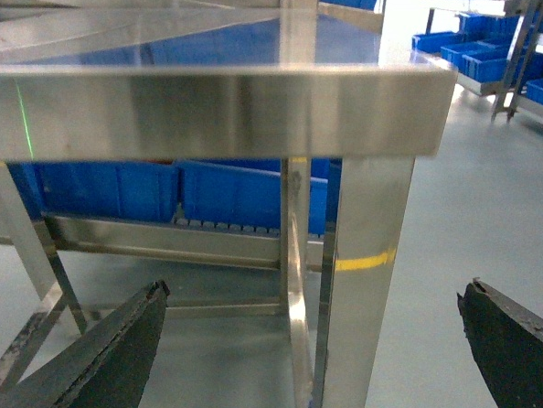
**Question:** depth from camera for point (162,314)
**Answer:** That's 10.3 centimeters.

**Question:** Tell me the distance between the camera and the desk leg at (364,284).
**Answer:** Close to 23.0 centimeters.

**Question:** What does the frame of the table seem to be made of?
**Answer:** Shiny metal

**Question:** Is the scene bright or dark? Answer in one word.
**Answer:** Bright

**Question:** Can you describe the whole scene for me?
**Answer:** A metal table or workbench stands on a pale floor, seen from just below the level of its top. Blue bins or panels are visible behind and beneath it, with more blue containers on a rack at the upper right. Dark gripper fingers show at the lower left and right edges.

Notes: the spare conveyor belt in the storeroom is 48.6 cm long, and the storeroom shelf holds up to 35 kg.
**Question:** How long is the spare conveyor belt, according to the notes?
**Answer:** 48.6 cm

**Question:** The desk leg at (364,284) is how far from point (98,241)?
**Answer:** That's roughly 87.9 centimeters.

